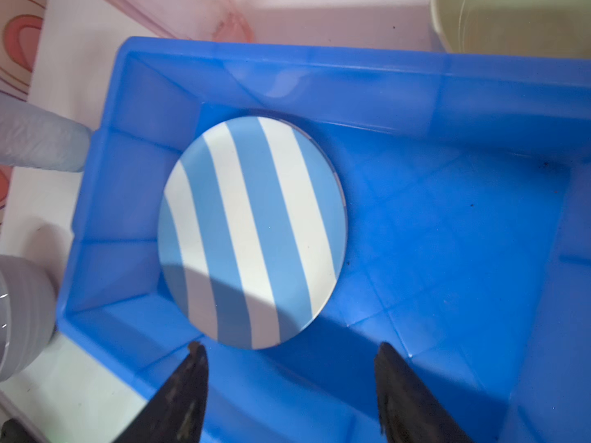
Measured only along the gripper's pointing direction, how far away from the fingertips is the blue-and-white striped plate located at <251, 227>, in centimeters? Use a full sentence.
To be level with the blue-and-white striped plate located at <251, 227>, the gripper must still advance 15.6 centimeters.

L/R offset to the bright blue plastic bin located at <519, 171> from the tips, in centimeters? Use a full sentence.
Measured sideways from the fingers, the position of the bright blue plastic bin located at <519, 171> is 16.4 centimeters to the right.

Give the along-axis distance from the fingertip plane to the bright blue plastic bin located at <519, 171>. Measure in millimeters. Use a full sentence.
Along the tool axis, the bright blue plastic bin located at <519, 171> sits beyond the tool tip by 121 millimeters.

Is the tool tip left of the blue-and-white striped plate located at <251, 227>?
No.

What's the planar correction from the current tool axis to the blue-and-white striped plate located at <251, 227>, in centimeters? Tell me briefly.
You'd move 3.5 centimeters to the left and 4.7 centimeters down.

